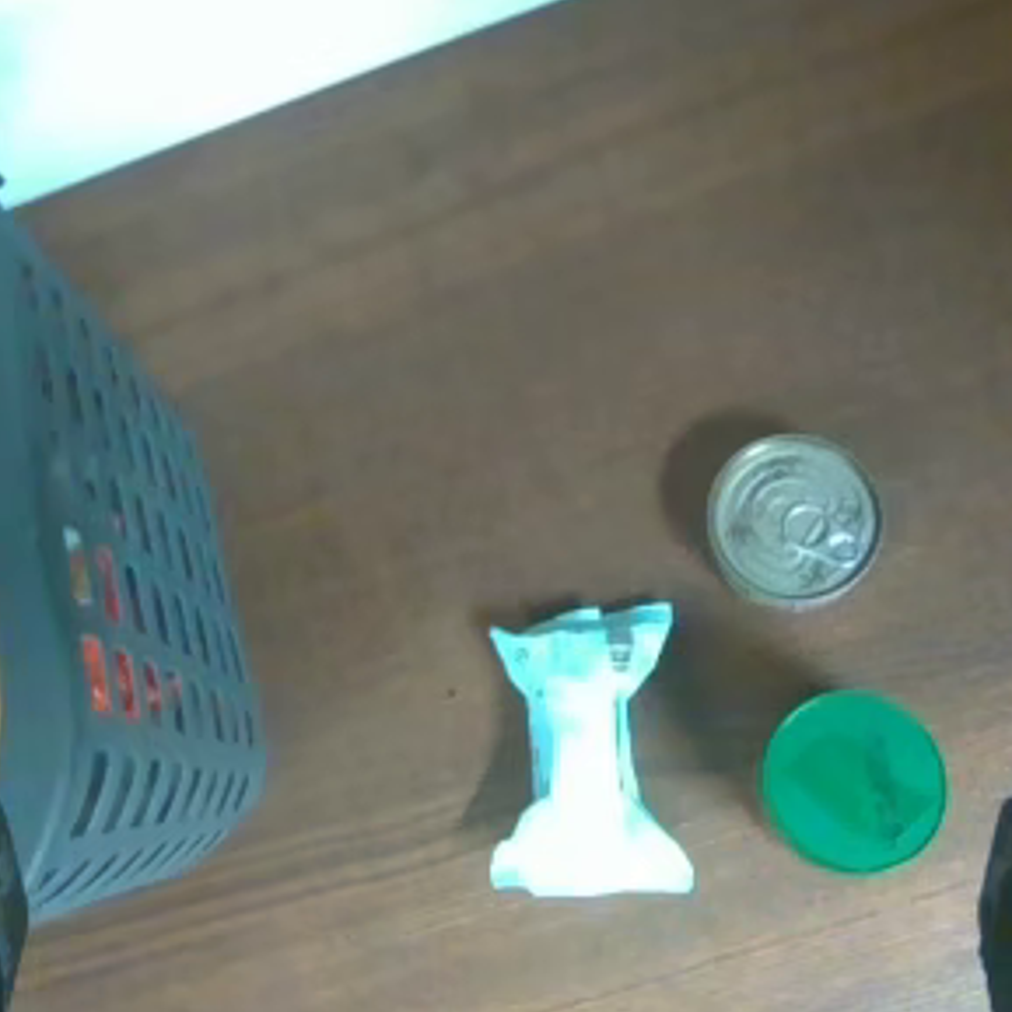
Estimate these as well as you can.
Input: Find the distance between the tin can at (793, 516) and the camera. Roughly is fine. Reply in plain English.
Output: In camera coordinates, the tin can at (793, 516) has a depth of 50 centimetres.
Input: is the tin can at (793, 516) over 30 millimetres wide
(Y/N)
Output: Y
